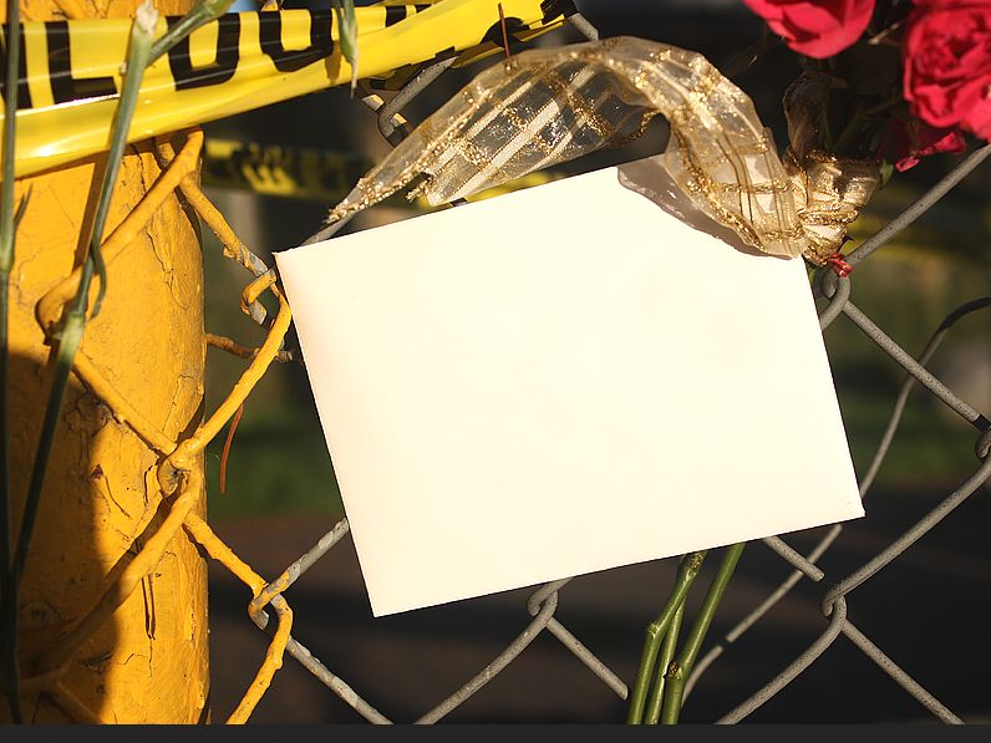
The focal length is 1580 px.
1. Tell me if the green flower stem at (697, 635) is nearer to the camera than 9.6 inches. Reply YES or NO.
NO
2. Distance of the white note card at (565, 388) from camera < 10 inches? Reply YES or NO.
NO
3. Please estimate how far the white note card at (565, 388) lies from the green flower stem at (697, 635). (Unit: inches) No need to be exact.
~3 inches
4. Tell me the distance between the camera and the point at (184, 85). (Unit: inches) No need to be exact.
~14 inches
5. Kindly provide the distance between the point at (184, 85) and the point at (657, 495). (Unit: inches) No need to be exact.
~6 inches
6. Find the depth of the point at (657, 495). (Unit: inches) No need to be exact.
~16 inches
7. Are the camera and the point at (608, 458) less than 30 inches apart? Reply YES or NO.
YES
